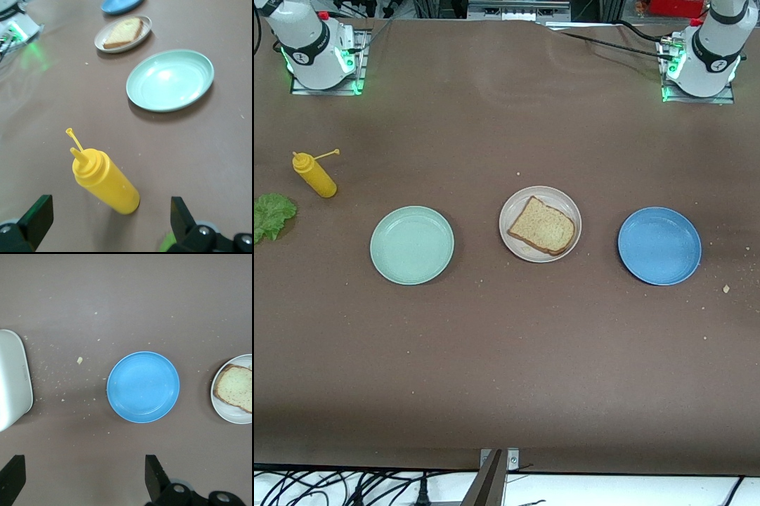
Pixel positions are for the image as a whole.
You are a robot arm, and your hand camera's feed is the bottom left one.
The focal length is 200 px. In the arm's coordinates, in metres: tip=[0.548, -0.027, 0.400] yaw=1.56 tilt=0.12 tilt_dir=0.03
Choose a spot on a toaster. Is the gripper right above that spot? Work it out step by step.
Toaster: pixel (8, 379)
Going straight down, the gripper lands at: (94, 374)
Offset right in the picture ≈ -0.175 m
Offset up in the picture ≈ 0.018 m (measured in the arm's xy plane; from this camera angle, the point appears below the landing spot)
Picture right, in the arm's axes = (cos(yaw), sin(yaw)) = (cos(1.56), sin(1.56)) = (0.011, 1.000)
Picture up, in the arm's axes = (-sin(yaw), cos(yaw)) = (-1.000, 0.011)
Move = offset right × picture right + offset up × picture up = -0.175 × (0.011, 1.000) + 0.018 × (-1.000, 0.011) = (-0.020, -0.175) m
New position = tip + move = (0.548, -0.027) + (-0.020, -0.175) = (0.528, -0.202) m
Distance to move = √((-0.020)² + (-0.175)²) = 0.176 m
Lined up (within 0.02 m)? 0.176 ≥ 0.02, so no
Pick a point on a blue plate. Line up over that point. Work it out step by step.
Blue plate: pixel (143, 385)
Going straight down, the gripper lands at: (94, 374)
Offset right in the picture ≈ 0.138 m
Offset up in the picture ≈ -0.035 m
Picture right, in the arm's axes = (cos(yaw), sin(yaw)) = (cos(1.56), sin(1.56)) = (0.011, 1.000)
Picture up, in the arm's axes = (-sin(yaw), cos(yaw)) = (-1.000, 0.011)
Move = offset right × picture right + offset up × picture up = 0.138 × (0.011, 1.000) + (-0.035) × (-1.000, 0.011) = (0.037, 0.138) m
New position = tip + move = (0.548, -0.027) + (0.037, 0.138) = (0.585, 0.111) m
Distance to move = √(0.037² + 0.138²) = 0.143 m
Already lined up (within 0.02 m)? 0.143 ≥ 0.02, so no
